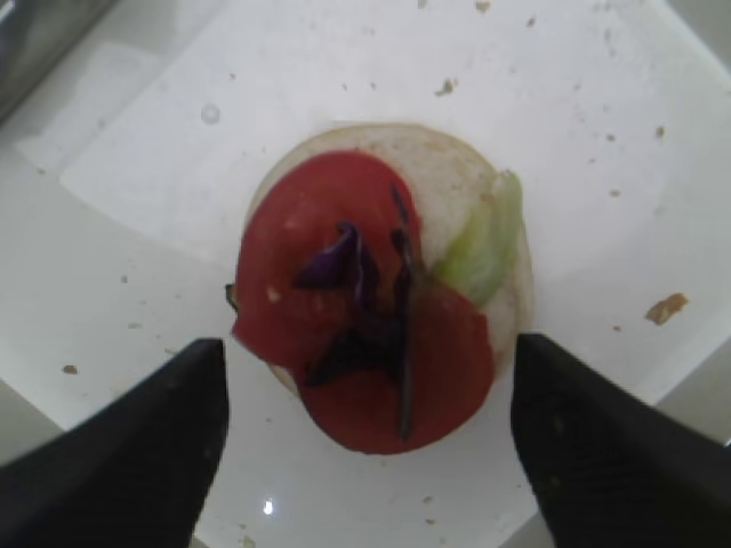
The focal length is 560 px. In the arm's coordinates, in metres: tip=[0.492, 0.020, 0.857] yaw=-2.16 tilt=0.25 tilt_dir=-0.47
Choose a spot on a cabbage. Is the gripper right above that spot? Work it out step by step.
Cabbage: pixel (362, 314)
Where the gripper would land: (373, 333)
Offset right in the image ≈ -0.003 m
Offset up in the image ≈ 0.006 m
Image right, in the arm's axes = (cos(yaw), sin(yaw)) = (cos(-2.16), sin(-2.16)) = (-0.556, -0.831)
Image up, in the arm's axes = (-sin(yaw), cos(yaw)) = (0.831, -0.556)
Move = offset right × image right + offset up × image up = -0.003 × (-0.556, -0.831) + 0.006 × (0.831, -0.556) = (0.007, -0.001) m
Target = tip + move = (0.492, 0.020) + (0.007, -0.001) = (0.499, 0.019) m
Length of the move = √(0.007² + (-0.001)²) = 0.007 m
Lined up (within 0.02 m)? 0.007 < 0.02, so yes
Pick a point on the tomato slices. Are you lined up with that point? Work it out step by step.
Tomato slices: pixel (356, 409)
Where the gripper would land: (373, 333)
Offset right in the image ≈ -0.004 m
Offset up in the image ≈ -0.022 m
Image right, in the arm's axes = (cos(yaw), sin(yaw)) = (cos(-2.16), sin(-2.16)) = (-0.556, -0.831)
Image up, in the arm's axes = (-sin(yaw), cos(yaw)) = (0.831, -0.556)
Move = offset right × image right + offset up × image up = -0.004 × (-0.556, -0.831) + (-0.022) × (0.831, -0.556) = (-0.016, 0.016) m
Target = tip + move = (0.492, 0.020) + (-0.016, 0.016) = (0.476, 0.036) m
Length of the move = √((-0.016)² + 0.016²) = 0.023 m
Lined up (within 0.02 m)? 0.023 ≥ 0.02, so no
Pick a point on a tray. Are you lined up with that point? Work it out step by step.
Tray: pixel (593, 137)
Where the gripper would land: (373, 333)
Offset right in the image ≈ 0.068 m
Offset up in the image ≈ 0.055 m
Image right, in the arm's axes = (cos(yaw), sin(yaw)) = (cos(-2.16), sin(-2.16)) = (-0.556, -0.831)
Image up, in the arm's axes = (-sin(yaw), cos(yaw)) = (0.831, -0.556)
Move = offset right × image right + offset up × image up = 0.068 × (-0.556, -0.831) + 0.055 × (0.831, -0.556) = (0.008, -0.087) m
Target = tip + move = (0.492, 0.020) + (0.008, -0.087) = (0.500, -0.067) m
Length of the move = √(0.008² + (-0.087)²) = 0.087 m
Lined up (within 0.02 m)? 0.087 ≥ 0.02, so no
